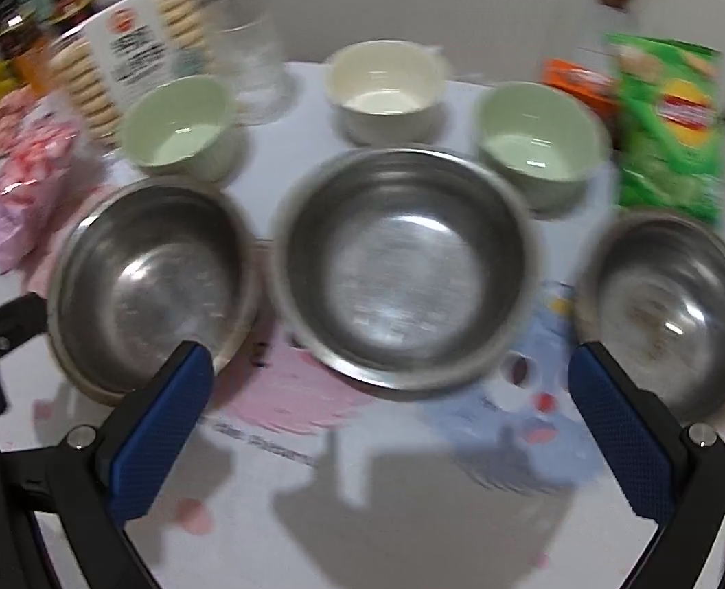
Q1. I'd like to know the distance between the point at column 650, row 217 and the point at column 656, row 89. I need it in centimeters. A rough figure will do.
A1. 11 cm

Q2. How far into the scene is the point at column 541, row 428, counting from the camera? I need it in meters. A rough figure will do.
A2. 0.27 m

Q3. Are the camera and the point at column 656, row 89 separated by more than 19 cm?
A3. yes

